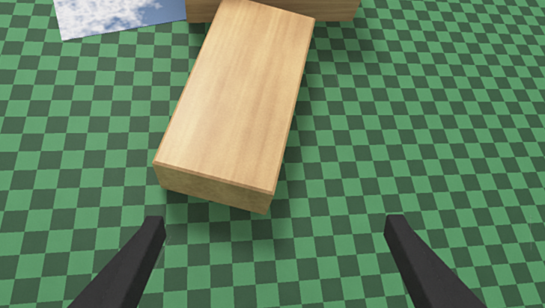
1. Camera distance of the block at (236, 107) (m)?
0.168
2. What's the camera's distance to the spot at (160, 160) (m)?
0.150
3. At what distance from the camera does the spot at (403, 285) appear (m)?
0.171
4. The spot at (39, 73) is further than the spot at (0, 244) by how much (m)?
0.042
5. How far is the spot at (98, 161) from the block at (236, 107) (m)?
0.076
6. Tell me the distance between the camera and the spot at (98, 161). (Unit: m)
0.178
